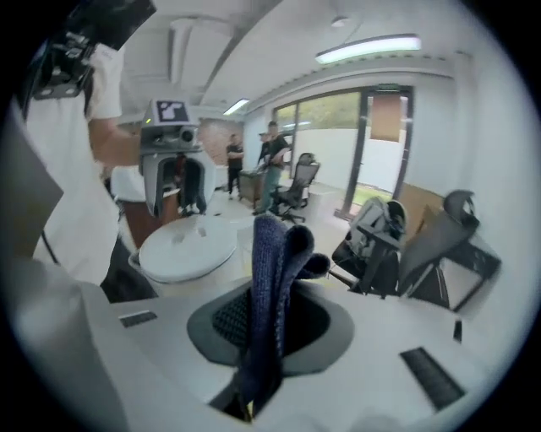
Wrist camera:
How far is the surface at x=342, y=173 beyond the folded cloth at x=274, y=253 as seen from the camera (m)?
2.26 meters
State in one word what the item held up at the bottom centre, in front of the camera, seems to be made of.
Fabric
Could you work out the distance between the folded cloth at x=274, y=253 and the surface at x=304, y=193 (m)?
1.78 meters
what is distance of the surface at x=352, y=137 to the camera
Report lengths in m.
1.97 meters
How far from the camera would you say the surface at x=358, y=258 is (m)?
0.69 meters
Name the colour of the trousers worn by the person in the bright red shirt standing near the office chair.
No red shirt; it's black, with greenish trousers.
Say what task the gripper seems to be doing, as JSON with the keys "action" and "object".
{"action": "holding", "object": "dark blue cloth item"}
